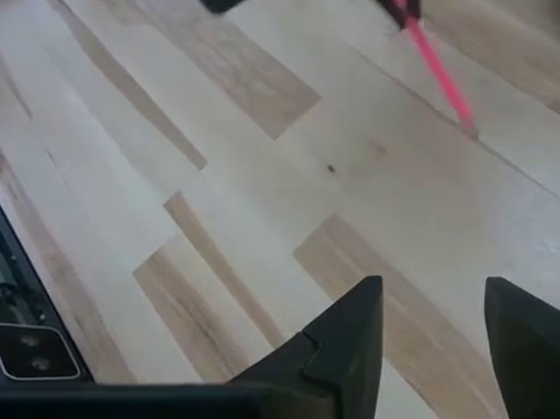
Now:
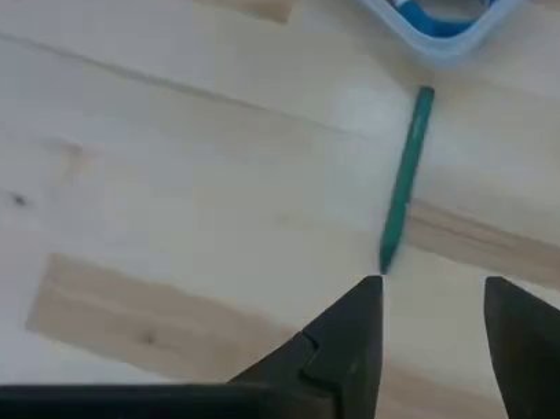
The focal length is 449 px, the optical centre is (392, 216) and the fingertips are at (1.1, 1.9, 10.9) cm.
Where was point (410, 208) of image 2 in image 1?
out of view
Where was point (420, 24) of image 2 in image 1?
out of view
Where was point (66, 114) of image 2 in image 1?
[386, 125]
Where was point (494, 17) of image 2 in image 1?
out of view
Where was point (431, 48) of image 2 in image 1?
out of view
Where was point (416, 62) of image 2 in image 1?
out of view
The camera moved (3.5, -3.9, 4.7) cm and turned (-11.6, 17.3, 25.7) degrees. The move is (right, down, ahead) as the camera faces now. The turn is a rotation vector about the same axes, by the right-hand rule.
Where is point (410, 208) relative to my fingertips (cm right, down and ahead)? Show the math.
In image 1: out of view, so can't triangulate
Estimated depth ≈ 20.8 cm
Right of the camera = (x - centre x) * depth / focal length = (410 - 392) * 20.8 / 449 = 0.8 cm
Down from the camera = (y - centre y) * depth / focal length = (208 - 216) * 20.8 / 449 = -0.4 cm
Offset = (right, down, depth) - fingertips = (0.8, -0.4, 20.8) - (1.1, 1.9, 10.9) = (-0.3, -2.3, 9.9) cm
Is that point where the fingertips would close? no
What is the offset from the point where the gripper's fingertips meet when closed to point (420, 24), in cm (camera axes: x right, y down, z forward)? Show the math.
In image 1: out of view, so can't triangulate
Estimated depth ≈ 19.7 cm
Right of the camera = (x - centre x) * depth / focal length = (420 - 392) * 19.7 / 449 = 1.2 cm
Down from the camera = (y - centre y) * depth / focal length = (24 - 216) * 19.7 / 449 = -8.4 cm
Offset = (right, down, depth) - fingertips = (1.2, -8.4, 19.7) - (1.1, 1.9, 10.9) = (0.1, -10.3, 8.8) cm
Is that point where the fingertips would close? no
